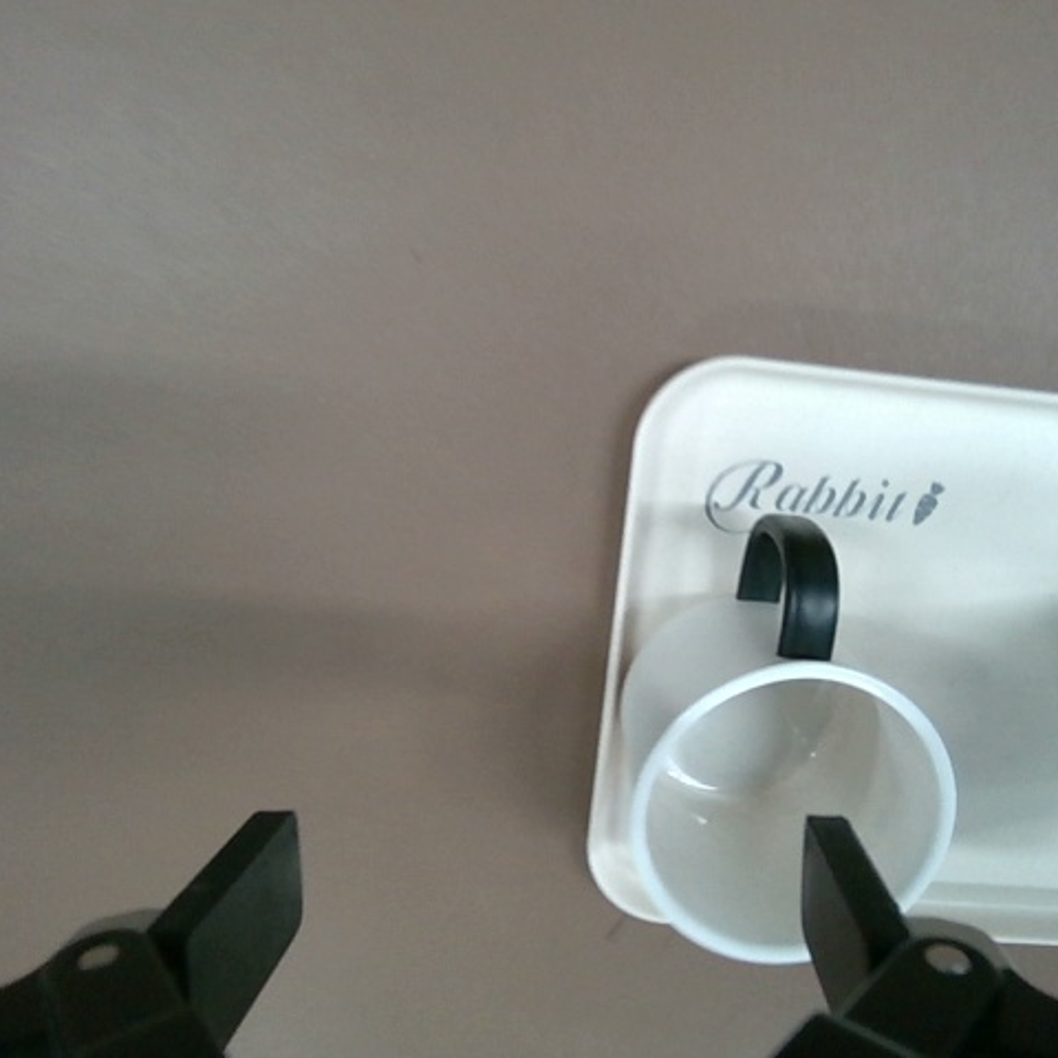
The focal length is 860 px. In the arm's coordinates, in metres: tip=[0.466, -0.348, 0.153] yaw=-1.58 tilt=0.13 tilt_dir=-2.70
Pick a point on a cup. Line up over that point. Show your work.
Cup: at (752, 737)
Going straight down, the gripper lands at: (553, 620)
Error right in the picture: about 0.075 m
Error up in the picture: about -0.048 m
Picture right, in the arm's axes = (cos(yaw), sin(yaw)) = (cos(-1.58), sin(-1.58)) = (-0.009, -1.000)
Picture up, in the arm's axes = (-sin(yaw), cos(yaw)) = (1.000, -0.009)
Move = error right * picture right + error up * picture up = 0.075 * (-0.009, -1.000) + (-0.048) * (1.000, -0.009) = (-0.049, -0.075) m
Target = tip + move = (0.466, -0.348) + (-0.049, -0.075) = (0.417, -0.423) m
Distance to move = sqrt((-0.049)^2 + (-0.075)^2) = 0.090 m
Lined up to begin with (within 0.02 m)? 0.090 >= 0.02, so no
